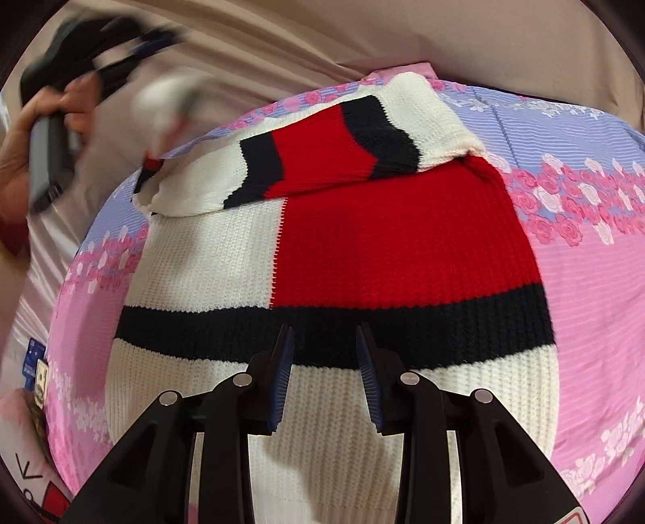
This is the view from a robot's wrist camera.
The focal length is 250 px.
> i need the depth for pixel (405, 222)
About 184 millimetres.
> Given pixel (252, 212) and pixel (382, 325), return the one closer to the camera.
It looks like pixel (382, 325) is nearer.
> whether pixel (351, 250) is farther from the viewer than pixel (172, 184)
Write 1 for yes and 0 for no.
0
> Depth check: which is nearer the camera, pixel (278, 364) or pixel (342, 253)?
I'd say pixel (278, 364).
